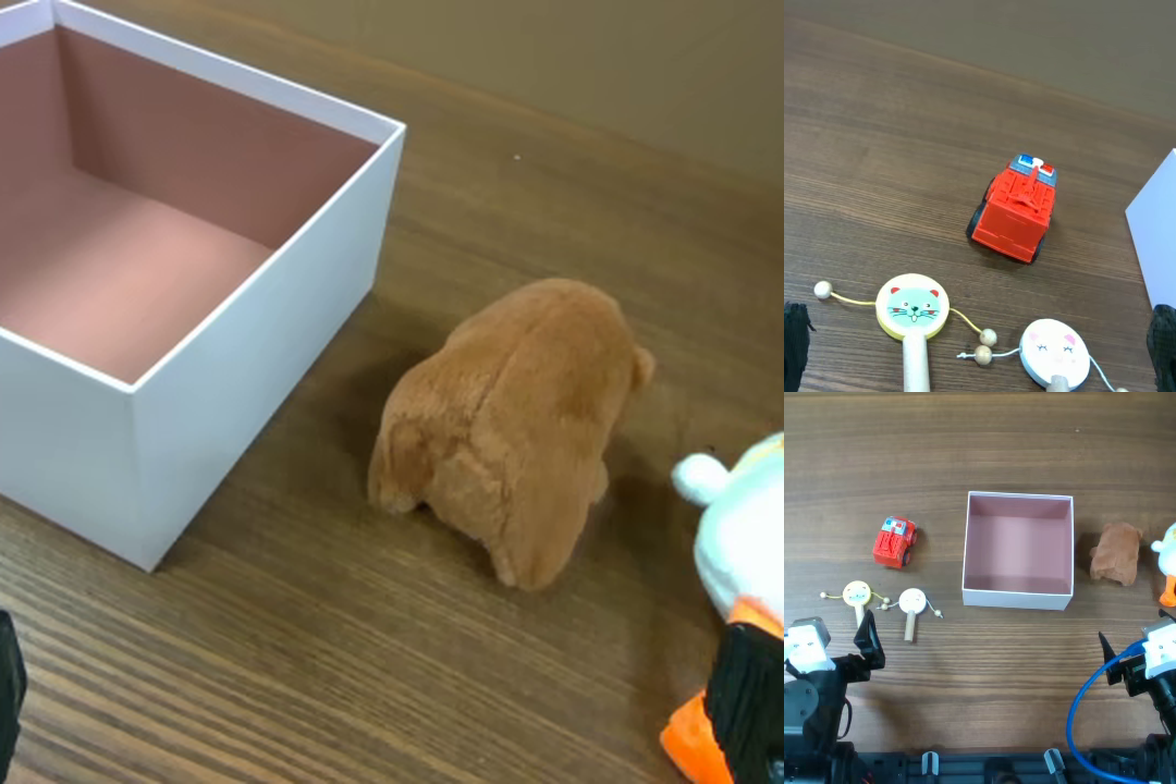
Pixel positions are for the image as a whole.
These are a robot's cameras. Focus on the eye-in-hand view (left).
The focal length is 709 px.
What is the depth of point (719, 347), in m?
0.393
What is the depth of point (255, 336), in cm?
23.7
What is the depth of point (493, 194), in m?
0.462
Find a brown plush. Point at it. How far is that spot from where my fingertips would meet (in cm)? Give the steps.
Where the fingertips would meet: pixel (377, 648), depth ≈ 9.5 cm
Brown plush: pixel (519, 425), depth ≈ 22.4 cm
Forward = object depth - fingertip depth = 22.4 - 9.5 = 12.9 cm
Right of the fingertips ≈ 4.5 cm
Down from the fingertips ≈ -2.3 cm
Distance = √(forward² + right² + down²) = √(12.9² + 4.5² + (-2.3)²) = 13.9 cm
